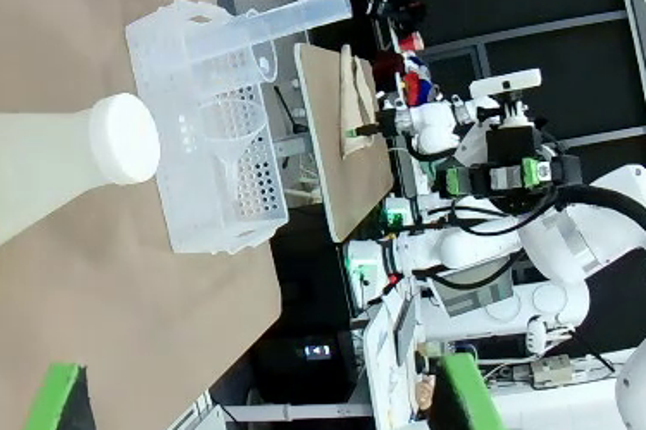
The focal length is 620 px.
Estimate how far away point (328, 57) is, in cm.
206.2
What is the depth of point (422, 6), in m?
4.022
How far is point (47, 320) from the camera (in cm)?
48.9
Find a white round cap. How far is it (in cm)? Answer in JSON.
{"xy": [123, 126], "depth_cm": 34.0}
